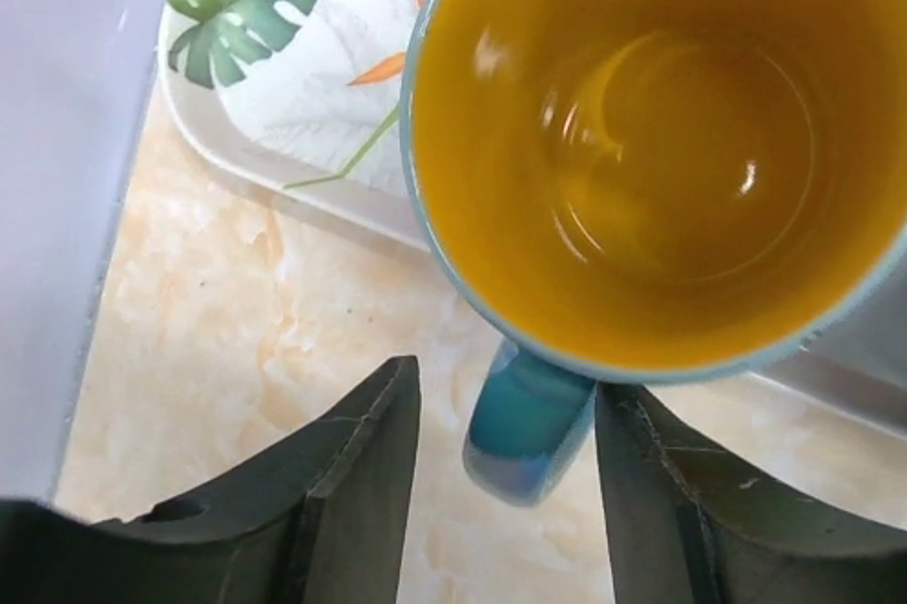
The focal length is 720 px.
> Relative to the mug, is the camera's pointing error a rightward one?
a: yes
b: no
b
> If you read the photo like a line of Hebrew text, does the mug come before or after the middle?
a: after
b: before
b
